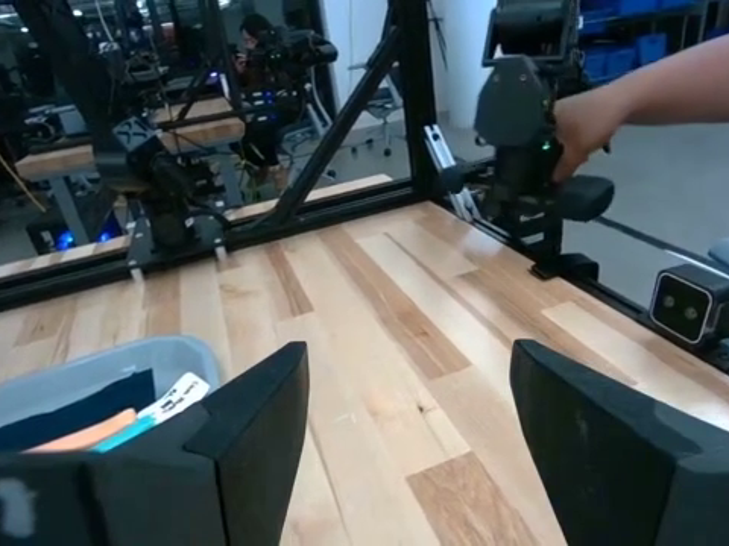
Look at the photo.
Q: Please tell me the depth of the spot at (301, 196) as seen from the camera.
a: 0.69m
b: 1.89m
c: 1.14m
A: a
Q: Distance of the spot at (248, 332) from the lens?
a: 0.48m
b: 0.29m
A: a
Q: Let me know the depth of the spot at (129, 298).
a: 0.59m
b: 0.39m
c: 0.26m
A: a
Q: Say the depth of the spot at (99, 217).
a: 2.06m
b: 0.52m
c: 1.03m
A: a
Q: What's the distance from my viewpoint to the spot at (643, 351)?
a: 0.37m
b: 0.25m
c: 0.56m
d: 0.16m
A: a
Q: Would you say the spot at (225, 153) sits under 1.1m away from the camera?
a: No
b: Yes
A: a
